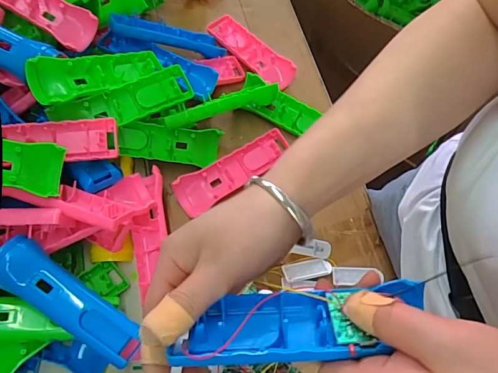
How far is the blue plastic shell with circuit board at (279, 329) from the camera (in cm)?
23.4
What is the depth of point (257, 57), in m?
0.572
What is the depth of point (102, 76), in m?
0.426
